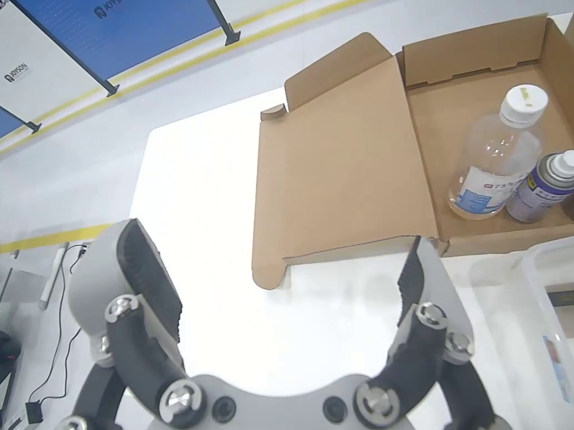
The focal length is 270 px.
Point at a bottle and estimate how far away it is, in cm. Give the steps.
Location: (504, 145)
Endpoints: (467, 140), (535, 164)
Size in the image = sqrt((535 - 467)^2 + (164 - 140)^2) = 72 px
Real size: about 6.2 cm
Depth = focal length * real size / size in the image = 270 * 6.2 / 72 = 23.2 cm
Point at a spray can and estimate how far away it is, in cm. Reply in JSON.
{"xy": [558, 173], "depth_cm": 23.5}
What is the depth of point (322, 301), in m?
0.374
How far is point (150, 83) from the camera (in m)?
2.444
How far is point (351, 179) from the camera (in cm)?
38.0
